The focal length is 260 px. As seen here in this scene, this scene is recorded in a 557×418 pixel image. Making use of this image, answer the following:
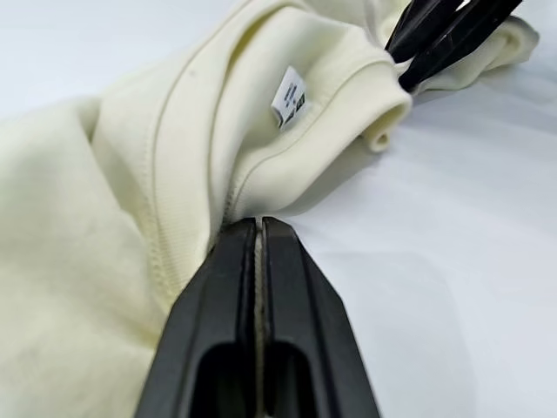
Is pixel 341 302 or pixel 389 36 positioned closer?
pixel 341 302

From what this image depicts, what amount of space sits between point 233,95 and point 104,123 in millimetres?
45

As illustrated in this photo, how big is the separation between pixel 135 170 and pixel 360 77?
88 mm

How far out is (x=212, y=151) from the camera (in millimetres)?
81

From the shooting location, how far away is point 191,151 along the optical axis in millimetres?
79

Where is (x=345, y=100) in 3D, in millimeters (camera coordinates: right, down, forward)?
(27, -46, 101)

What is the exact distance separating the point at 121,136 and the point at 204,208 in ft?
0.12

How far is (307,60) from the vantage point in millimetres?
101

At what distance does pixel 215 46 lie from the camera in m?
0.09

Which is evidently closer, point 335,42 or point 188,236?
point 188,236

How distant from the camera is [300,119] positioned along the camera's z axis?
0.334 ft

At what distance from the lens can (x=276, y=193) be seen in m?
0.09

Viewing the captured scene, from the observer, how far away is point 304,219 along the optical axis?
0.360 ft

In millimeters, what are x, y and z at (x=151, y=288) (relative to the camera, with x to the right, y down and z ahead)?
(-36, 20, 77)

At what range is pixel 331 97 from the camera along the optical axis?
0.10 metres

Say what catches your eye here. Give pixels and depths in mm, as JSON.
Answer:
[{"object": "collar rib", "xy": [370, 104], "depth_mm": 100}]

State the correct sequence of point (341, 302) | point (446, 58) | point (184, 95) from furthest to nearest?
1. point (446, 58)
2. point (184, 95)
3. point (341, 302)
